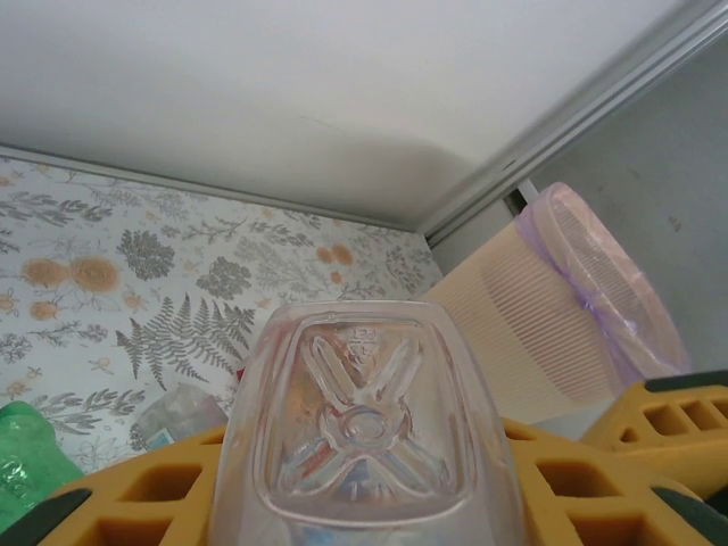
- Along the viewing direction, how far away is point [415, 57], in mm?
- Roughly 584 mm from the viewpoint.
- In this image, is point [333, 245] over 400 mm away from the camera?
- Yes.
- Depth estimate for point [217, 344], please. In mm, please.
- It's roughly 475 mm from the lens.
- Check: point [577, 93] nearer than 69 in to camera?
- Yes.
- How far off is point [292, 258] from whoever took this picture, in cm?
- Point [292, 258] sits about 62.4 cm away.
